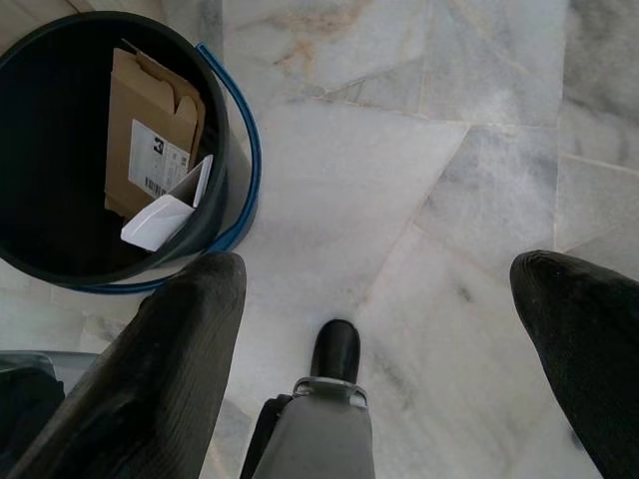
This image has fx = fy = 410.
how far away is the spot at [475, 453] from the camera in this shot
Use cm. 59.8 cm.
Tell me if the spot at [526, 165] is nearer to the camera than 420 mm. No.
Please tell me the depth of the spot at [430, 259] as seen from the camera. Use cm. 62.3 cm.
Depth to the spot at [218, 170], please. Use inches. 16.0 in.
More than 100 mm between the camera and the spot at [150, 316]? No.
